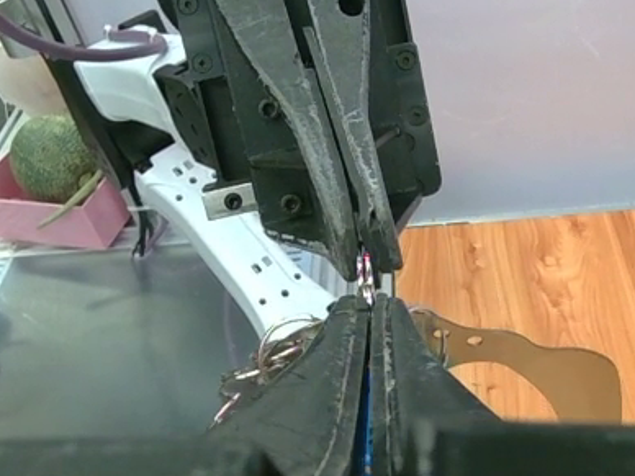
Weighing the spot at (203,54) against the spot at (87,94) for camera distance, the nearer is the spot at (203,54).
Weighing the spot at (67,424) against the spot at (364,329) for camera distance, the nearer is the spot at (364,329).
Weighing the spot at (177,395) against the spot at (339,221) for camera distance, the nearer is the spot at (339,221).
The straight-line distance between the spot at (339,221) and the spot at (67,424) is 62.9 cm.
